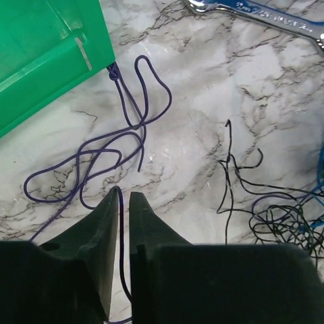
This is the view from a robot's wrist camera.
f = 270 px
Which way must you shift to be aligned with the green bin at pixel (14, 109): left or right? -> Left, I think.
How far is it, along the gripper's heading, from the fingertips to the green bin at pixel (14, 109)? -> 2.6 centimeters along the approach axis.
